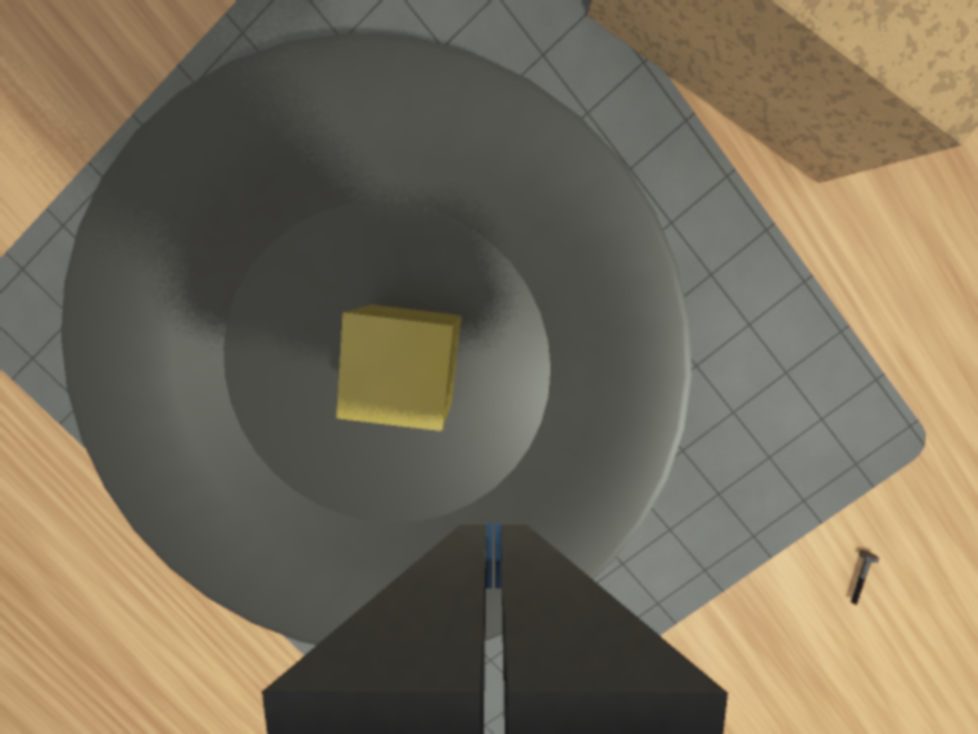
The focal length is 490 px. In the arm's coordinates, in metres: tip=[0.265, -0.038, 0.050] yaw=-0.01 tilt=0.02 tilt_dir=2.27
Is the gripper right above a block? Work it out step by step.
Block: pixel (398, 366)
Spot straight below the gripper: (495, 422)
Gap right in the picture ≈ -0.033 m
Gap up in the picture ≈ 0.031 m
Picture right, in the arm's axes = (cos(yaw), sin(yaw)) = (cos(-0.01), sin(-0.01)) = (1.000, -0.010)
Picture up, in the arm's axes = (-sin(yaw), cos(yaw)) = (0.010, 1.000)
Move = gap right × picture right + gap up × picture up = -0.033 × (1.000, -0.010) + 0.031 × (0.010, 1.000) = (-0.033, 0.031) m
Target = tip + move = (0.265, -0.038) + (-0.033, 0.031) = (0.232, -0.007) m
Length of the move = √((-0.033)² + 0.031²) = 0.045 m
Lined up (within 0.02 m)? 0.045 ≥ 0.02, so no
